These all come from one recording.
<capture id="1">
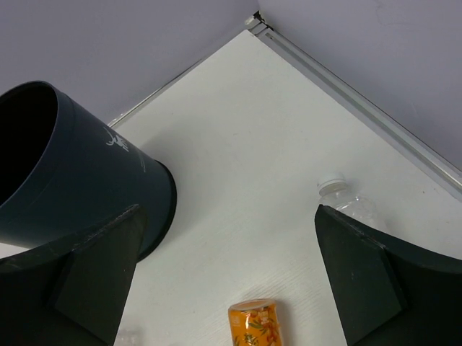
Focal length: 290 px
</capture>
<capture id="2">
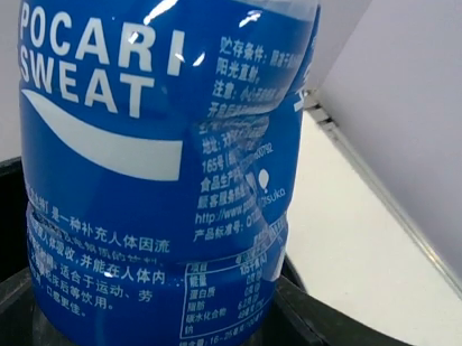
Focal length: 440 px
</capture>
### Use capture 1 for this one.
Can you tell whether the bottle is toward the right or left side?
right

